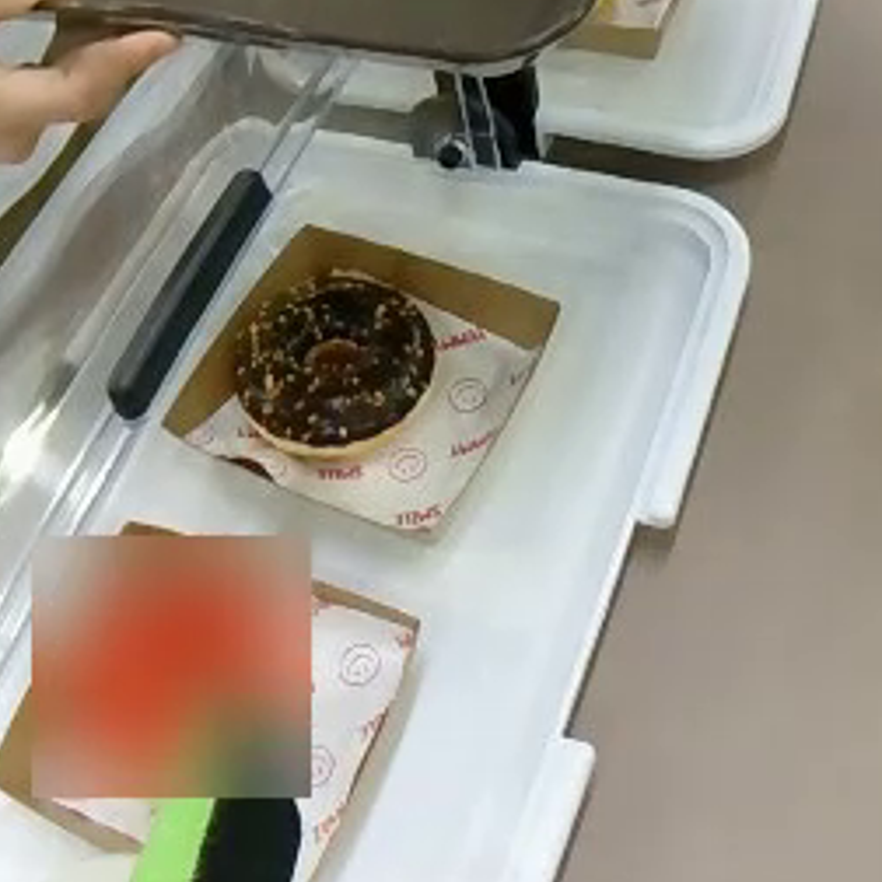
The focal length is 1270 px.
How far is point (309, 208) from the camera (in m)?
0.644
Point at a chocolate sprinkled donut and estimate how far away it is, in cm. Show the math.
Location: (341, 355)
Endpoints: (264, 432), (400, 296)
Size in the image = sqrt((400 - 264)^2 + (432 - 296)^2) = 192 px
Actual size: about 9.1 cm
Distance from the camera = focal length * actual size / size in the image = 1270 * 9.1 / 192 = 60.2 cm
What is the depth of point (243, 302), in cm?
59.4
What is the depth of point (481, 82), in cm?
60.4
